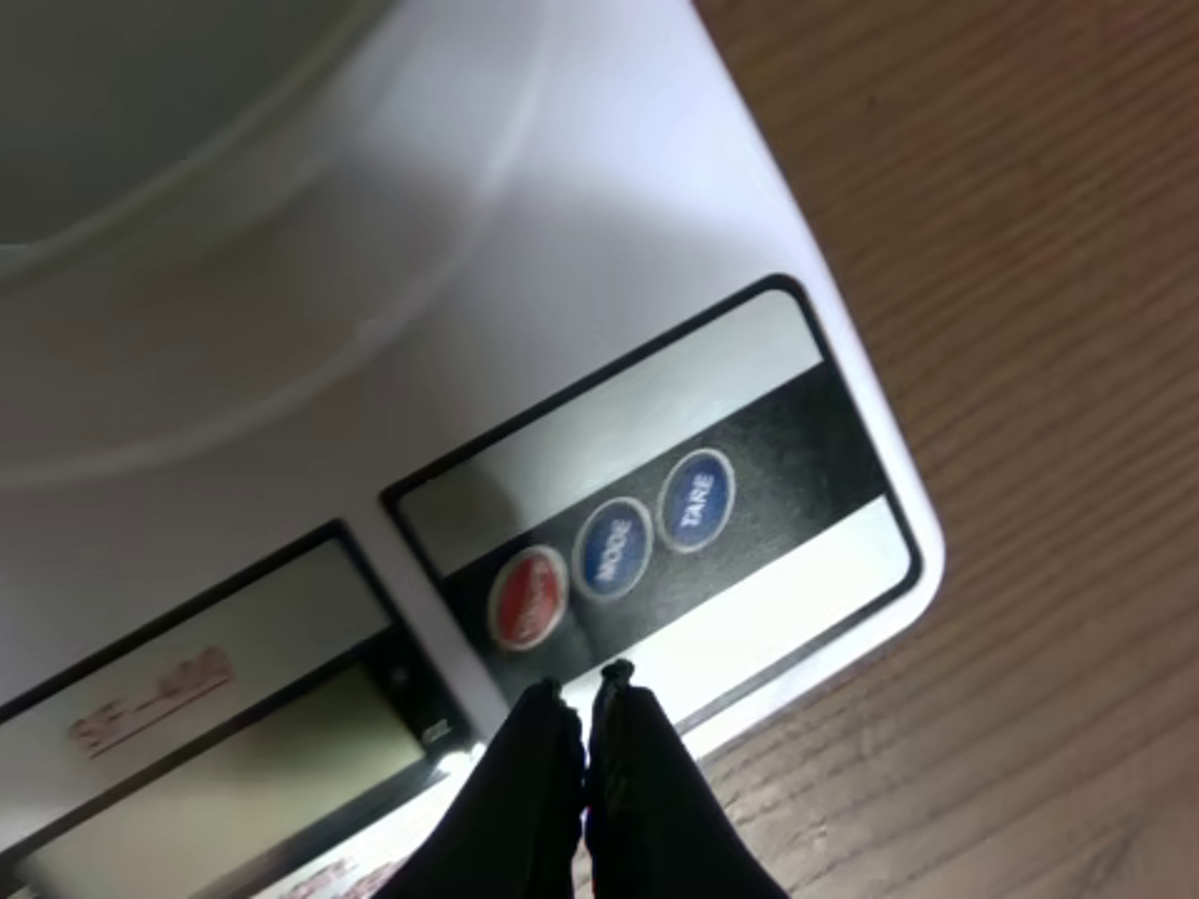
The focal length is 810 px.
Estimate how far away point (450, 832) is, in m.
0.064
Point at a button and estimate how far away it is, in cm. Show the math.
Location: (700, 483)
Opposite edges: (698, 450), (698, 548)
Size in the image = 548 − 450 = 98 px
True size ≈ 1.5 cm
Distance = focal length × true size / size in the image = 810 × 1.5 / 98 = 12.4 cm
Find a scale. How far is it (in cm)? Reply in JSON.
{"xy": [163, 663], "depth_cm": 10.9}
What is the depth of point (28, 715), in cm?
10.6
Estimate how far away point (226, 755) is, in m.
0.112
